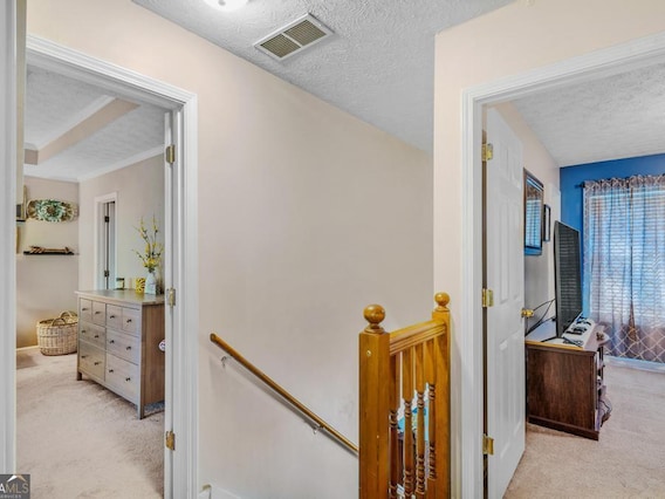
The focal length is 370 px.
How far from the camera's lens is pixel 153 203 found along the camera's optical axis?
416 cm

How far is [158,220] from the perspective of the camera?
13.4 ft

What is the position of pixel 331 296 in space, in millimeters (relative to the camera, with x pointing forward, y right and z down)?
(2973, -5, 380)

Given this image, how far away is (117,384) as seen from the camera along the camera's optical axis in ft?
11.4

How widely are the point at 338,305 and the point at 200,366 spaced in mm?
1329

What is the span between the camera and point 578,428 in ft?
8.87

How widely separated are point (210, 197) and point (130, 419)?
2297 millimetres

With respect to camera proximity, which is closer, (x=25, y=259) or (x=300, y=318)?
(x=300, y=318)

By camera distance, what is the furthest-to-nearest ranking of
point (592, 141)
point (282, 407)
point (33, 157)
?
1. point (33, 157)
2. point (592, 141)
3. point (282, 407)

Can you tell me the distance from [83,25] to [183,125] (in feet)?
1.79

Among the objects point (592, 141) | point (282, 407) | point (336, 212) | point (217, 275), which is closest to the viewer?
point (217, 275)

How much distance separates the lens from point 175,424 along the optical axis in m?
1.91

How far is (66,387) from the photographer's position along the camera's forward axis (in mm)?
3820

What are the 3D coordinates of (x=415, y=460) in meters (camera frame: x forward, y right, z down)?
(1.66, 0.37, 0.94)

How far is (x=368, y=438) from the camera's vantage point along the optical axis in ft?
4.28

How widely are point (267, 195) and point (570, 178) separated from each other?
4370mm

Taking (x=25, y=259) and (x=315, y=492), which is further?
(x=25, y=259)

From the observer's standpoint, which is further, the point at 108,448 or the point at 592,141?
the point at 592,141

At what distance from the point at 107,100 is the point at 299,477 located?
11.2 feet

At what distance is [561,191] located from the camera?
193 inches

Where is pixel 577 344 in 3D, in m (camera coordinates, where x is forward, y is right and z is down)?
(2.71, 1.78, 0.69)

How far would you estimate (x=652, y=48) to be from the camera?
4.58 feet

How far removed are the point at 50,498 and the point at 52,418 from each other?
4.03ft
